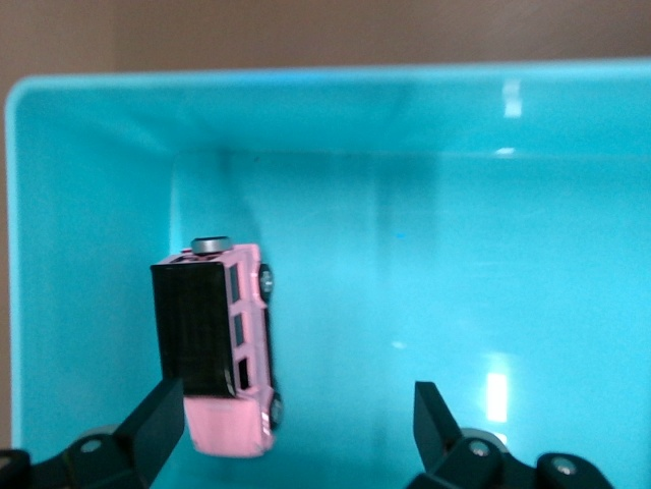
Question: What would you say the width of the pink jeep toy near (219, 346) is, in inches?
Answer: 2.4 in

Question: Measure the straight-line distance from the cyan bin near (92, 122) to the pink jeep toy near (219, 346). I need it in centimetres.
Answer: 12.1 cm

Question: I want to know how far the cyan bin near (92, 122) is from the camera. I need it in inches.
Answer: 7.1 in

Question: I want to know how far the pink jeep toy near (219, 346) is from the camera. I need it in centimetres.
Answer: 19.6 cm

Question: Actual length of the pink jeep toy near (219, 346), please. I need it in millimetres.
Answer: 126 mm

